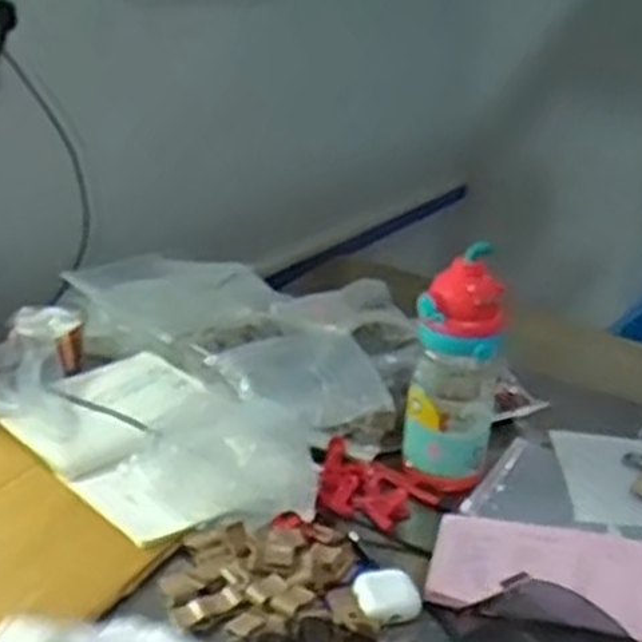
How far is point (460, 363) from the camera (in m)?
0.851
